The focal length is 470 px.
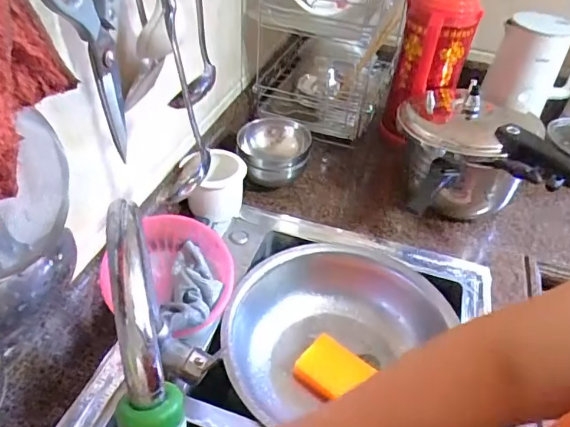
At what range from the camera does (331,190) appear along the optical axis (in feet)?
3.02

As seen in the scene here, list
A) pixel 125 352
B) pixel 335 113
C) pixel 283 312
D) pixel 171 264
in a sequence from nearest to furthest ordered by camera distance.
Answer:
pixel 125 352
pixel 171 264
pixel 283 312
pixel 335 113

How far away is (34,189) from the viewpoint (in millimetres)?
391

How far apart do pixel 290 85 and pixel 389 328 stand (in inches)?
23.45

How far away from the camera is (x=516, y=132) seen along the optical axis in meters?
0.74

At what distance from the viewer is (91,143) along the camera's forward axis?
567mm

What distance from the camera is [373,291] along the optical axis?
2.585 ft

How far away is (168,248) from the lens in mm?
709

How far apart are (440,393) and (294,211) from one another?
0.53 meters

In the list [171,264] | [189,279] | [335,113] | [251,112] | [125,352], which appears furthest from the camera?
[251,112]

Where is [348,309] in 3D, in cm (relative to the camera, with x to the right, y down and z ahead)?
(10.8, 16.5, 80.0)

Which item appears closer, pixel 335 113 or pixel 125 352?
pixel 125 352

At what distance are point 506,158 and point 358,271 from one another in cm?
29.5

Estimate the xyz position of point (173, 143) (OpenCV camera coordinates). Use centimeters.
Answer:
(-19.1, -12.0, 80.0)

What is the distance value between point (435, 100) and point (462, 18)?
17.6 centimetres

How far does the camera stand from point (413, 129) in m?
0.82

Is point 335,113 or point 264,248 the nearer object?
point 264,248

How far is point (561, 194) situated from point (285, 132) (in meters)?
0.55

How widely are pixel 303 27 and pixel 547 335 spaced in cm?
73.9

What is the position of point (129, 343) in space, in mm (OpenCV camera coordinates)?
(-101, 84, 303)

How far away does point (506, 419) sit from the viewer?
37.0 centimetres

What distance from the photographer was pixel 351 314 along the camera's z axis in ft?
2.62

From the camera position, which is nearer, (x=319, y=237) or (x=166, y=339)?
(x=166, y=339)
